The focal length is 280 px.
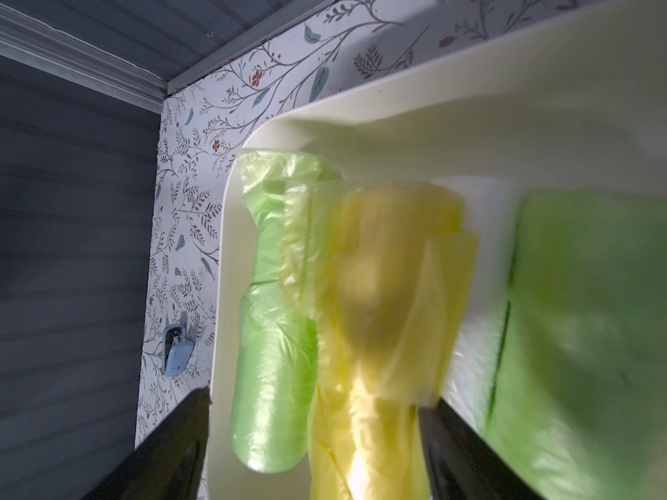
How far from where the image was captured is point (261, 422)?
5.51 inches

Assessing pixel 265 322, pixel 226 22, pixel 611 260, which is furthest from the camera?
pixel 226 22

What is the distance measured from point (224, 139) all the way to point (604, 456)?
0.37 metres

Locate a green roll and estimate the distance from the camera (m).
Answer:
(275, 347), 0.135 m

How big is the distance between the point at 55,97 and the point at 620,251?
622 millimetres

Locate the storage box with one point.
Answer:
(447, 108)

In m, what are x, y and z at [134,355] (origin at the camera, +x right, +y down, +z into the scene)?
(-0.385, 0.189, 0.518)

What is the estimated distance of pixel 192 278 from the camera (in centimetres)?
36.4

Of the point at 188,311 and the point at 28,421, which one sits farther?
the point at 28,421

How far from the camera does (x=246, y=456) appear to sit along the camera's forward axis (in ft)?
0.48

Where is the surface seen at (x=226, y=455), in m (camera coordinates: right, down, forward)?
(-0.073, 0.129, 0.186)

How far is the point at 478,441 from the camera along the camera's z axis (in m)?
0.07

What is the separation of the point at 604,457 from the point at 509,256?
2.49 inches

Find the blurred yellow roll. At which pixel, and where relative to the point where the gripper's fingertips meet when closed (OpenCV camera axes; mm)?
(382, 281), offset (22, -39, 1)

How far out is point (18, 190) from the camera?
368 mm

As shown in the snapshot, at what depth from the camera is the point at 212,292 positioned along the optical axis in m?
0.33

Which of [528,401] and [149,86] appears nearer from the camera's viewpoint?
[528,401]

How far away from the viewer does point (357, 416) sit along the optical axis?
101 mm

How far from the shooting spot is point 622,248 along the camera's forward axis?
3.54 inches

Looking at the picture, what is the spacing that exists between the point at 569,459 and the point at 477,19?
0.659 feet
